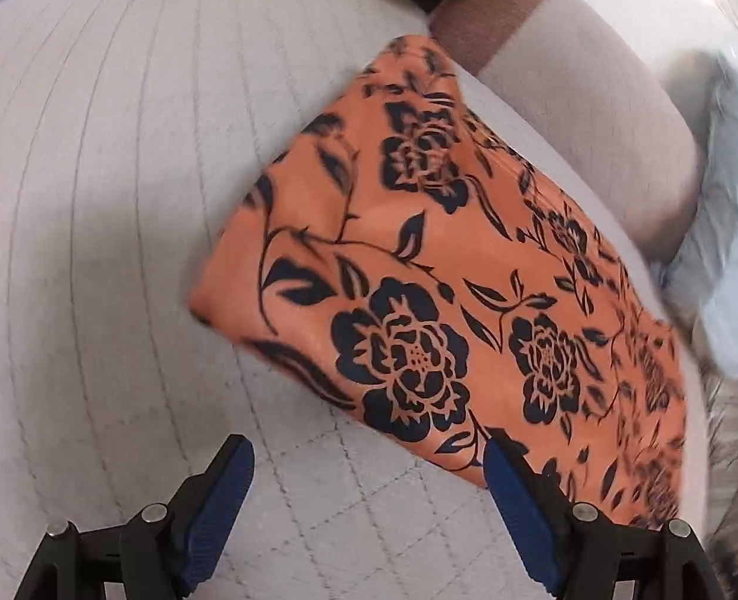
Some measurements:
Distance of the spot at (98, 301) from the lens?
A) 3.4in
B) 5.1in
B)
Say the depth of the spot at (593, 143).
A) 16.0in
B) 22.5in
A)
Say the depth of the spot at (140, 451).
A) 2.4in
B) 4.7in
B)
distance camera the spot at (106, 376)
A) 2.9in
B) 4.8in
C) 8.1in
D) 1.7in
B)
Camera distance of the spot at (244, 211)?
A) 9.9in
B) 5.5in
B)
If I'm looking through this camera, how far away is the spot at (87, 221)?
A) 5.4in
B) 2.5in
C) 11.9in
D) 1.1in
A)
